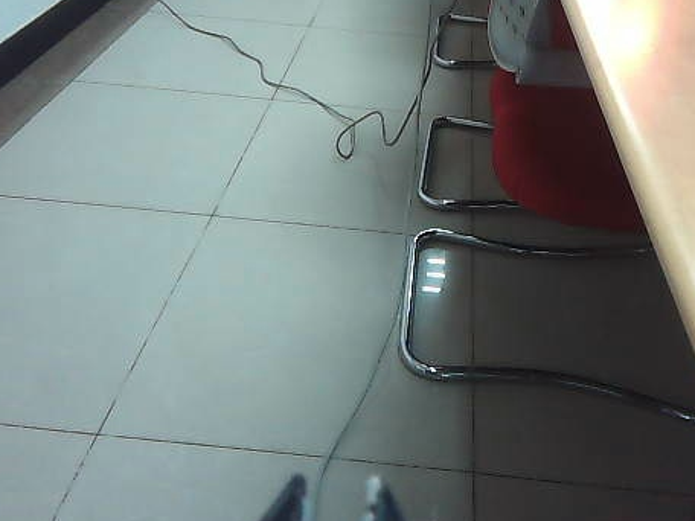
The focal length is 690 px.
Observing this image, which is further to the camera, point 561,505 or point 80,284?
point 80,284

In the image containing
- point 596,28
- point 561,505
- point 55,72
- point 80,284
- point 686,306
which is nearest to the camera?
point 686,306

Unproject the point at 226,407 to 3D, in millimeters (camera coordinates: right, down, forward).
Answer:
(-207, 253, 1225)

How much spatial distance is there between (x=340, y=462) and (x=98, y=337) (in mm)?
541

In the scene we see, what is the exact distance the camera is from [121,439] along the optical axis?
1.183 m

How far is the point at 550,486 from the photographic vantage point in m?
1.088

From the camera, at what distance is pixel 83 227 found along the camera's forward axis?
1.620 metres

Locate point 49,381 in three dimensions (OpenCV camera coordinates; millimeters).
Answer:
(-524, 212, 1282)

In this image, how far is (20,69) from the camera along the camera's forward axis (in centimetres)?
221.7

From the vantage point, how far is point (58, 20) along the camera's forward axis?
7.829ft

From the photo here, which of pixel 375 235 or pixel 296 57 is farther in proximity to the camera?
pixel 296 57

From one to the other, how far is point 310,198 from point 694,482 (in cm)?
102.5

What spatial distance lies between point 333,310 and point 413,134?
0.735 m

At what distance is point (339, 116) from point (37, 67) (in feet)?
3.336

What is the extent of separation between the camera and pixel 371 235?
1583 millimetres

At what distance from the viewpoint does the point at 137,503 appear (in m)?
1.096

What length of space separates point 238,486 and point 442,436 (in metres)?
0.337

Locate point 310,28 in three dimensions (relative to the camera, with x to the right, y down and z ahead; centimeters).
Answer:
(-13.9, -86.3, 254.0)

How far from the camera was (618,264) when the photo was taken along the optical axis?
4.877 feet

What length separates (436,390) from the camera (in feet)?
4.056

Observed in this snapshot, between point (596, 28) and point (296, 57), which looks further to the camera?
point (296, 57)

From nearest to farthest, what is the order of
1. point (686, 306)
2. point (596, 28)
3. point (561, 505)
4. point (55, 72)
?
point (686, 306) → point (596, 28) → point (561, 505) → point (55, 72)

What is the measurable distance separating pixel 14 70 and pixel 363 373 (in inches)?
63.27
